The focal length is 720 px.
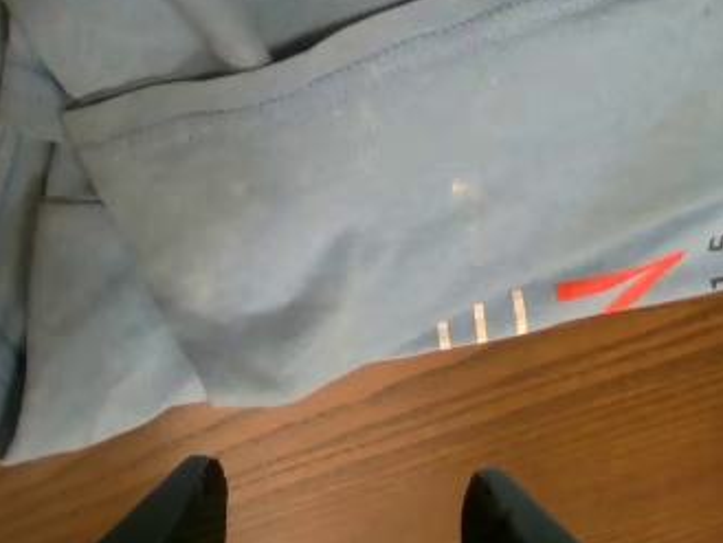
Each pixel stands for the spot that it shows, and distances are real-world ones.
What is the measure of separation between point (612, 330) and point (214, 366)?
172 mm

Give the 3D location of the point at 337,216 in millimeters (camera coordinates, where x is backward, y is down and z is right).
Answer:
(-206, -16, -7)

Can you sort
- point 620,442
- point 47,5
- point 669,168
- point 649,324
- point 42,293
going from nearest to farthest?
1. point 47,5
2. point 42,293
3. point 669,168
4. point 649,324
5. point 620,442

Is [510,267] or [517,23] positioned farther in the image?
[510,267]

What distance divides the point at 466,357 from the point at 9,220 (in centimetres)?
16.9

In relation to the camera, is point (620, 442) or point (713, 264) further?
point (620, 442)

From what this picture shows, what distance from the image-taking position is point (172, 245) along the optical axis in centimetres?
19.2

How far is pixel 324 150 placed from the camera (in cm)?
18.9

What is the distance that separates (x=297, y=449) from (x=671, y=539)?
0.810 feet

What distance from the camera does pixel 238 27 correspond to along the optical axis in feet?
0.572

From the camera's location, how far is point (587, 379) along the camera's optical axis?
310mm

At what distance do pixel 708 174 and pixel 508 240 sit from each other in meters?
0.074

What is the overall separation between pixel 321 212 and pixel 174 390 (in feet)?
0.251

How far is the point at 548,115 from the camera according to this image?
0.210 m

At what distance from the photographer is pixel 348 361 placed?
0.765 ft

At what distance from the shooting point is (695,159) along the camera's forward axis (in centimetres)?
24.0

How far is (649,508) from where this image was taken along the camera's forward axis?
0.381 m

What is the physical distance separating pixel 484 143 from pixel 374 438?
0.448ft

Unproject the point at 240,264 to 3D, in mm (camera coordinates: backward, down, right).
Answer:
(-200, -2, -34)

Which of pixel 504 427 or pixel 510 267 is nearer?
pixel 510 267

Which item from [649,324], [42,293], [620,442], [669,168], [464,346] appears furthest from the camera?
[620,442]

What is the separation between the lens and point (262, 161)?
7.33 inches

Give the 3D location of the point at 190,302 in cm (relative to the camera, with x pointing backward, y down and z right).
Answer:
(-20.0, 0.8, -4.8)
